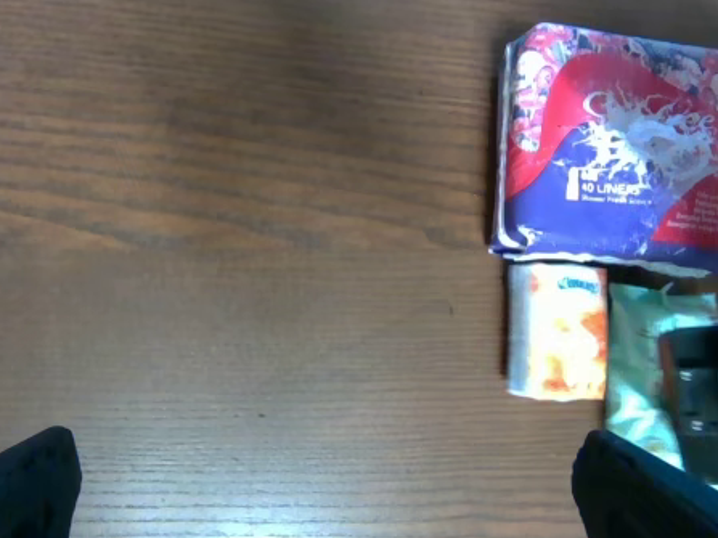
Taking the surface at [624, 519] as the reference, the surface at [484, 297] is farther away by 236 mm.
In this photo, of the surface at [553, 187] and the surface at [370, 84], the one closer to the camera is the surface at [553, 187].
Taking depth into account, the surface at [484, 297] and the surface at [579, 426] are 98 mm apart.
